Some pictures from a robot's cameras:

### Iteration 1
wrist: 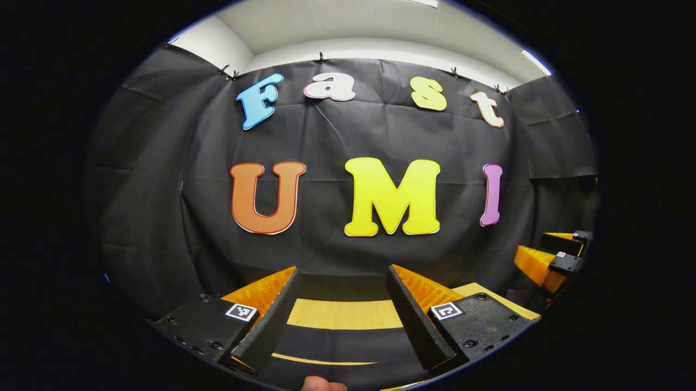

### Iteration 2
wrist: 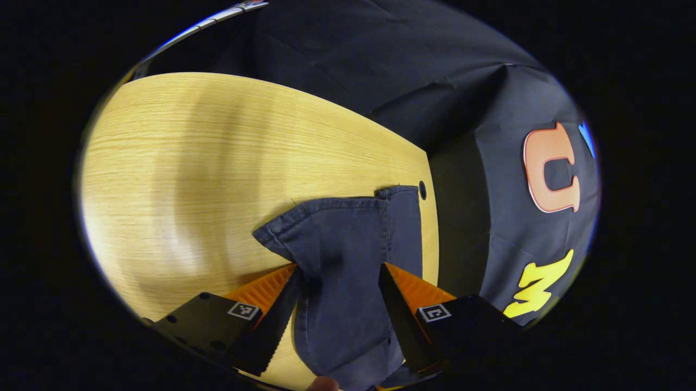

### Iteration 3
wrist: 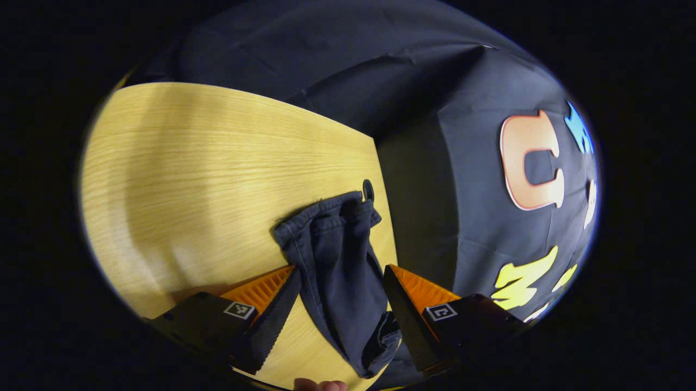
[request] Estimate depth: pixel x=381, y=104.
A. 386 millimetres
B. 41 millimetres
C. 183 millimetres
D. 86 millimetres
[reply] A.
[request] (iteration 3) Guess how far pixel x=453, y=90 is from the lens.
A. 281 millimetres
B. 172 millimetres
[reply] A.
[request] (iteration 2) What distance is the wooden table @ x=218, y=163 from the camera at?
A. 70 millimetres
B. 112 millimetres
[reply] B.
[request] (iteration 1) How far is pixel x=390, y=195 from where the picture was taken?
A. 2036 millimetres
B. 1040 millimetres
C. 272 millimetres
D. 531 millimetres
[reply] D.
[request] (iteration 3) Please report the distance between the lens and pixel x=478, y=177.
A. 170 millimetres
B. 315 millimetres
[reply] B.
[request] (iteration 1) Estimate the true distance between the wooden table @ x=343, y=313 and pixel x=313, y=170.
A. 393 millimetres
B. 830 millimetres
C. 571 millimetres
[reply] C.
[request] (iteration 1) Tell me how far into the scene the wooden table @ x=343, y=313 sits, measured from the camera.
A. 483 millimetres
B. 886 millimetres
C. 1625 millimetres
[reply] A.
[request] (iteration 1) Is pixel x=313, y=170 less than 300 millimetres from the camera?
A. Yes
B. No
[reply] B.
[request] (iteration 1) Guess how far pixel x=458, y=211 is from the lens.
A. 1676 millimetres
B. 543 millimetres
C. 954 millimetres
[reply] B.
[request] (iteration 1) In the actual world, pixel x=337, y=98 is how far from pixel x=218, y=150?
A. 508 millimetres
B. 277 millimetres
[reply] A.
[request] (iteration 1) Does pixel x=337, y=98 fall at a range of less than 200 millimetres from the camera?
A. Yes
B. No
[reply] B.
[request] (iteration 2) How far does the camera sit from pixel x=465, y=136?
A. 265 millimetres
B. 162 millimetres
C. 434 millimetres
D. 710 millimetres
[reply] C.
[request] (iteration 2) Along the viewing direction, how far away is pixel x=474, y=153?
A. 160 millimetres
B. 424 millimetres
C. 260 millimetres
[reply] B.
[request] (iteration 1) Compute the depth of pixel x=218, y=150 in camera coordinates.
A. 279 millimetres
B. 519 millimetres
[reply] B.
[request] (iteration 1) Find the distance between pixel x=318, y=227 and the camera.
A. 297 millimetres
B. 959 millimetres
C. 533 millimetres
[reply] C.
